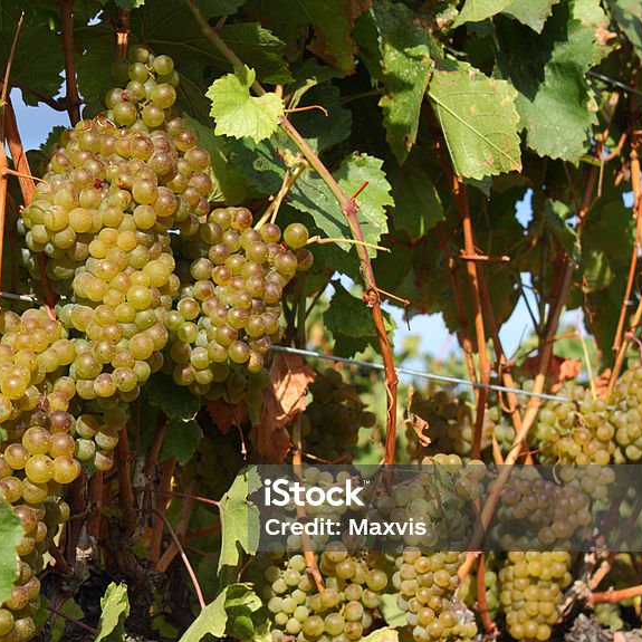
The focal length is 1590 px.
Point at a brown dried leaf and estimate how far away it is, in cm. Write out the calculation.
Position in the image: (281, 406)
Edge pixels: (266, 461), (295, 356)
Size in pixels = sqrt((295 - 266)^2 + (461 - 356)^2) = 109 px
Real size ≈ 7.8 cm
Depth = focal length * real size / size in pixels = 1590 * 7.8 / 109 = 113.8 cm
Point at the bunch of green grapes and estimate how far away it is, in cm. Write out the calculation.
Position in the image: (118, 228)
Edge pixels: (97, 395), (142, 49)
Size in pixels = sqrt((142 - 97)^2 + (395 - 49)^2) = 349 px
Real size ≈ 20.4 cm
Depth = focal length * real size / size in pixels = 1590 * 20.4 / 349 = 92.9 cm
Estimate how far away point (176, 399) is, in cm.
102.2
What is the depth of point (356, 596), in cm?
113.9
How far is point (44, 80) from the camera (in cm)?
103.9
